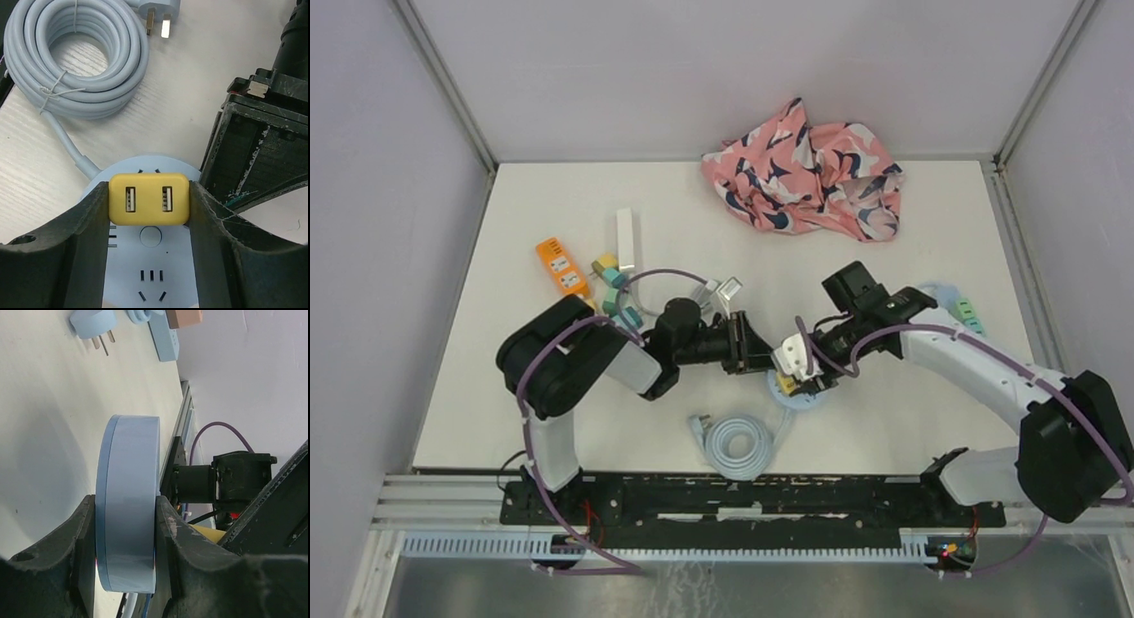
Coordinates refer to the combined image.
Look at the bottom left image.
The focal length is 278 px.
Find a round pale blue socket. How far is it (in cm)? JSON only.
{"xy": [129, 457], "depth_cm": 12.8}
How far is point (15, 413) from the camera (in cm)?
16.4
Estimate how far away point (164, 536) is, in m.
0.090
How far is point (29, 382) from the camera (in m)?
0.176
